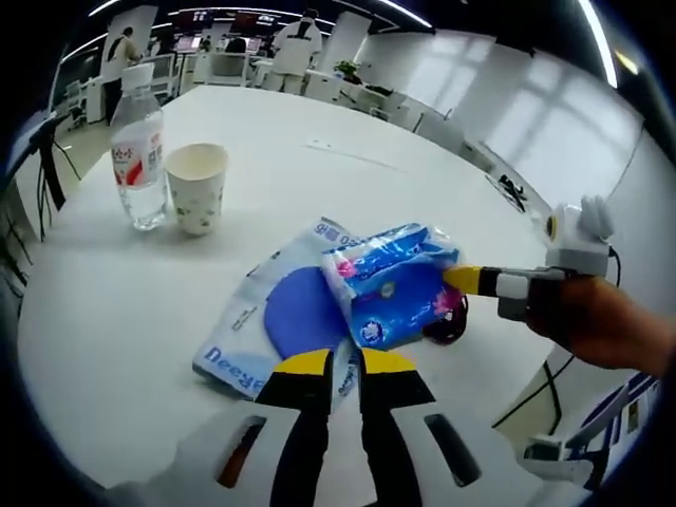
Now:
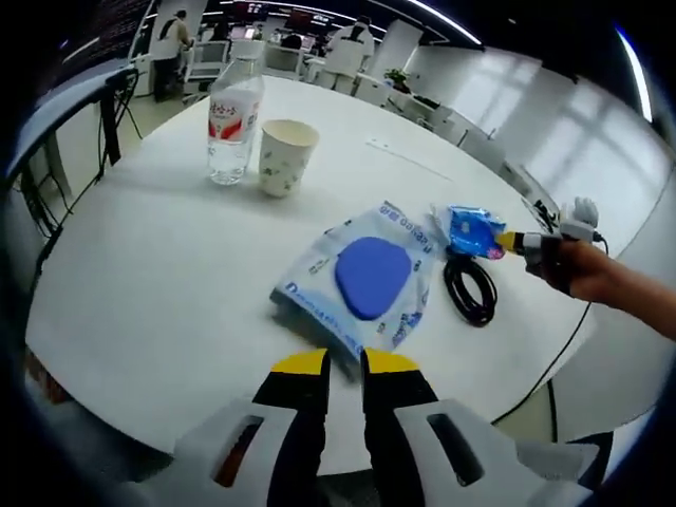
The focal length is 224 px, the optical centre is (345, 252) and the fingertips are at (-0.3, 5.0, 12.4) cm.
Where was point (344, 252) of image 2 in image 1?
[273, 295]
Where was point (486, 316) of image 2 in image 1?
[453, 332]
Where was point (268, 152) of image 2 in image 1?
[174, 191]
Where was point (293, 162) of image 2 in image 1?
[201, 197]
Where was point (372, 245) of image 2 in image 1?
[305, 278]
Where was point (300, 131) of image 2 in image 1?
[206, 159]
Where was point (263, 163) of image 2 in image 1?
[174, 202]
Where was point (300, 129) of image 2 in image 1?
[208, 156]
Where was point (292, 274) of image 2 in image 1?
[213, 336]
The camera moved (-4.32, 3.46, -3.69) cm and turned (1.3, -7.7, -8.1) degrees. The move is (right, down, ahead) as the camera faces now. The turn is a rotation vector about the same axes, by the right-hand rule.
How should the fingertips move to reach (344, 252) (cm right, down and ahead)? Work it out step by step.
Same point in image 1: (273, 295)
Lens distortion: too large to triangulate
Estimated depth: about 23.4 cm
Right of the camera = (x - centre x) * depth / focal length = (344 - 345) * 23.4 / 224 = -0.1 cm
Down from the camera = (y - centre y) * depth / focal length = (252 - 252) * 23.4 / 224 = 0.0 cm
Offset = (right, down, depth) - fingertips = (-0.1, 0.0, 23.4) - (-0.3, 5.0, 12.4) = (0.2, -5.0, 11.0) cm
Between the fingers? no
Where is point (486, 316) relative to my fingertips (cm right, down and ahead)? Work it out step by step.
Same point in image 1: (453, 332)
Lens distortion: large, but it has little effect on this depth
Without the rotation = (453, 332) rotated by (-1.3, 7.7, 8.1) degrees = (480, 362)
Disparity in y = 362 - 316 = 46 px
Pixels from centre = 362 - 252 = 110 px
Depth = (focal length * move down - pixels from centre * move ahead) / disparity = (224 * 3.46 - 110 * (-3.69)) / 46 = (775.04 - (-405.9)) / 46 = 1180.94 / 46 = 25.7 cm
Right of the camera: about 19.6 cm
Down from the camera: about 8.9 cm
Offset = (right, down, depth) - fingertips = (19.6, 8.9, 25.7) - (-0.3, 5.0, 12.4) = (19.9, 3.9, 13.3) cm
Between the fingers? no
